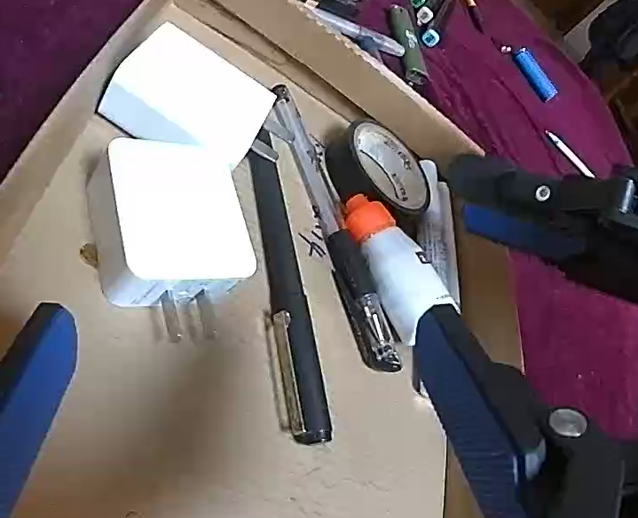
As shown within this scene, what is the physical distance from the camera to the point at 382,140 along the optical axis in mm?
292

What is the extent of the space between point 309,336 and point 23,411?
122 millimetres

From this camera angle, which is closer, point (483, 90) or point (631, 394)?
point (631, 394)

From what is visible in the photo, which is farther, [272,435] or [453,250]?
[453,250]

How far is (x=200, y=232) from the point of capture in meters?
0.170

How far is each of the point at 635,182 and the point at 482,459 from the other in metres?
0.109

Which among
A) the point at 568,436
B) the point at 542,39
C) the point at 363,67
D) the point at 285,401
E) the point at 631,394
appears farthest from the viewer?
the point at 542,39

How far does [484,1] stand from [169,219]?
2.154ft

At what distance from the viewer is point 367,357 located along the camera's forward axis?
224 mm

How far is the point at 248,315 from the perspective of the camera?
0.646ft

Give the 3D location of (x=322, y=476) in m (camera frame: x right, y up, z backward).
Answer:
(0.003, -0.079, -0.186)

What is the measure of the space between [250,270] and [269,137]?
87 millimetres

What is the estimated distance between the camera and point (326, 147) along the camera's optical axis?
27.7cm

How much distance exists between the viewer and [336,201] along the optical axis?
258 mm

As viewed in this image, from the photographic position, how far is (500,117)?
0.479m

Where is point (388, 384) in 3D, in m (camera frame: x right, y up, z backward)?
(0.030, -0.054, -0.228)

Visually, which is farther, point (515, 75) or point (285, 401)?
point (515, 75)

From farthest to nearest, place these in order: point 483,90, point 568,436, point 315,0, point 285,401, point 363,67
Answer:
point 483,90 → point 315,0 → point 363,67 → point 285,401 → point 568,436

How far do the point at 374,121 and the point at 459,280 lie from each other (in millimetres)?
100

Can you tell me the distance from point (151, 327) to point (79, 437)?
0.045m

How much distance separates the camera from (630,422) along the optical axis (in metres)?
0.397

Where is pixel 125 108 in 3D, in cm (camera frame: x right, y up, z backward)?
(-7.0, 5.4, -18.4)

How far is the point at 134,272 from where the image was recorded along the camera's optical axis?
0.150 metres
